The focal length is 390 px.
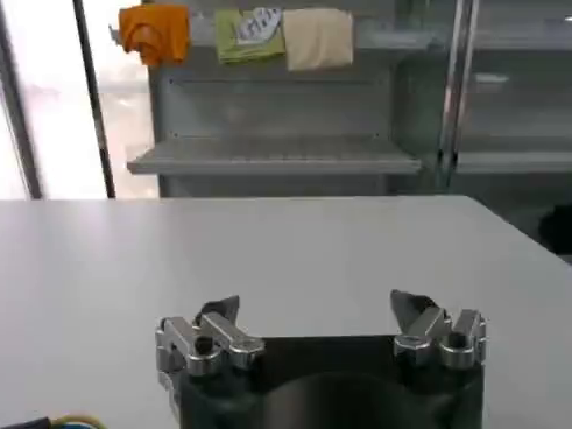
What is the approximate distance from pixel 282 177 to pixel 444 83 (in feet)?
2.332

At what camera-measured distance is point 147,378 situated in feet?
0.925

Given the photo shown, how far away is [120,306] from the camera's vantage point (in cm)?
37.1

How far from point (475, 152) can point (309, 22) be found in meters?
0.713

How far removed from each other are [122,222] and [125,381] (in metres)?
0.338

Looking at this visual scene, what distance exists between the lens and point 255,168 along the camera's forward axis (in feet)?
3.921

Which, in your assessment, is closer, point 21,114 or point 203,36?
point 203,36

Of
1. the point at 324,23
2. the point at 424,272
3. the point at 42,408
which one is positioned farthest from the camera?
the point at 324,23

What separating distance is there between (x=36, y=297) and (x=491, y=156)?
4.224ft

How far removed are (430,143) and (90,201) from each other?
93.4 cm

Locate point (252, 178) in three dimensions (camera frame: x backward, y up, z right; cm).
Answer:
(-156.2, 14.1, -13.3)

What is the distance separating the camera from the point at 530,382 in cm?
26.3

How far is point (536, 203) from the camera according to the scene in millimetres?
1589

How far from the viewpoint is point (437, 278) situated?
0.406 m

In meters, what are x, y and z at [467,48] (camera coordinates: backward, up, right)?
(-0.973, 0.429, 0.471)

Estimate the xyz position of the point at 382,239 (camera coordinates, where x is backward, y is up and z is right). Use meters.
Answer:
(-0.506, -0.033, 0.129)

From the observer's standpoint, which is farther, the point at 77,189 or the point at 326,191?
the point at 77,189

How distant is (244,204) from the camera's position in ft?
2.109

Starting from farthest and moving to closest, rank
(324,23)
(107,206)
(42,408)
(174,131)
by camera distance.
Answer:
1. (174,131)
2. (324,23)
3. (107,206)
4. (42,408)

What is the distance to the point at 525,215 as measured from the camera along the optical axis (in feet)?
5.248

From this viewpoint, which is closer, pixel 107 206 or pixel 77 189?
pixel 107 206

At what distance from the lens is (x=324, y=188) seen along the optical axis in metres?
1.577

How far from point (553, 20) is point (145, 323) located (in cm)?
177.0
